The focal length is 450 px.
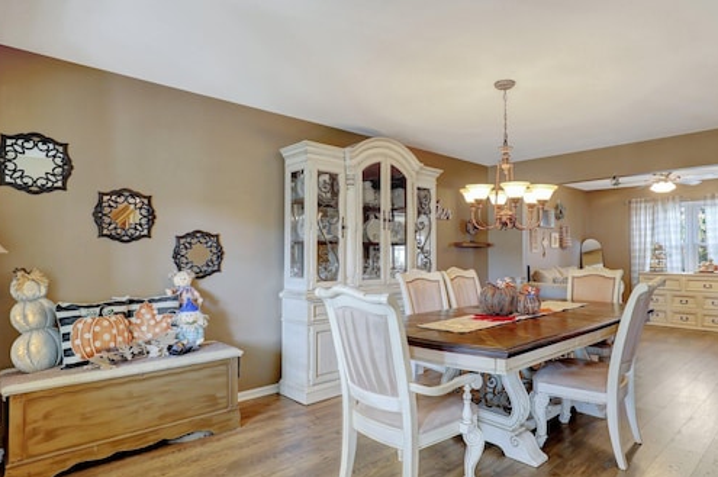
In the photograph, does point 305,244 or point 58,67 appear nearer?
point 58,67

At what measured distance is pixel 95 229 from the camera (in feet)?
10.0

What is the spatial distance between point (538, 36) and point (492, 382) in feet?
6.53

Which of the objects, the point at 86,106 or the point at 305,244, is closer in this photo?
the point at 86,106

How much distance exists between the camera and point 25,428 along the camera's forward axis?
2.38 metres

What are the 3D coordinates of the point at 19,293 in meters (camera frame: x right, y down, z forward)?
(-1.81, 0.30, 2.62)

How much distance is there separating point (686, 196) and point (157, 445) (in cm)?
790

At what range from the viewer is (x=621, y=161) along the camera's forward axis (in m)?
4.51

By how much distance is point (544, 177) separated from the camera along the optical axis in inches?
203

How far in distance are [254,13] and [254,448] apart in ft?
7.77

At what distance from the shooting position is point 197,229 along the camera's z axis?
3.46 metres

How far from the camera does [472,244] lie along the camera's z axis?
5359 mm

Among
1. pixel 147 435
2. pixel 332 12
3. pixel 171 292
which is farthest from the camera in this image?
pixel 171 292

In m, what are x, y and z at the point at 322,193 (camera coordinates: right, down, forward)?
(-0.28, -0.36, 3.72)

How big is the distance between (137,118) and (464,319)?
253 centimetres

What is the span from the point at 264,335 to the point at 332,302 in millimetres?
1847

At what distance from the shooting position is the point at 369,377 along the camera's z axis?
1995 mm

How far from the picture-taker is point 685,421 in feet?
9.32

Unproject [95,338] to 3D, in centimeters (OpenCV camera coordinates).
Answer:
(-151, 58, 275)

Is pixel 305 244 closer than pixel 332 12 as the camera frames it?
No

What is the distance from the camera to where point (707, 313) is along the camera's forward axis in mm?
6136

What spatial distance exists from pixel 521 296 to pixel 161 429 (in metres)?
2.36

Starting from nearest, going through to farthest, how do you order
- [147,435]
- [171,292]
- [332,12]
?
[332,12] → [147,435] → [171,292]
